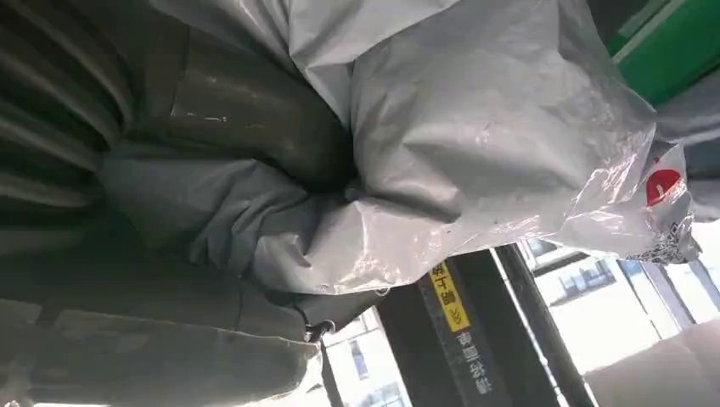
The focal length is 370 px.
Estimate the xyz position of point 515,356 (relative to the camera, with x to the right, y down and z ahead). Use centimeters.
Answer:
(15.8, 15.4, 37.3)

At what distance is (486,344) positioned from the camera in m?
0.38

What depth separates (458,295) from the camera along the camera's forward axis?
393 millimetres

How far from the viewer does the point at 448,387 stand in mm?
358

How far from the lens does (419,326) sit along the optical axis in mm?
379

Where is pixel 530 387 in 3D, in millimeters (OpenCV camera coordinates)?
(168, 180, 362)

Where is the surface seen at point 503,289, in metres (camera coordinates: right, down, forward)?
(0.155, 0.091, 0.400)

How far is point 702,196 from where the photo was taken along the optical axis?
29.4cm

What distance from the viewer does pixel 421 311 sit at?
1.263 feet

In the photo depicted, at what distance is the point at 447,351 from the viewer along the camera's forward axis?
0.37m

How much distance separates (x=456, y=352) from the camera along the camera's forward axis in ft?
1.22

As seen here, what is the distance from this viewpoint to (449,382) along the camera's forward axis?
360 millimetres
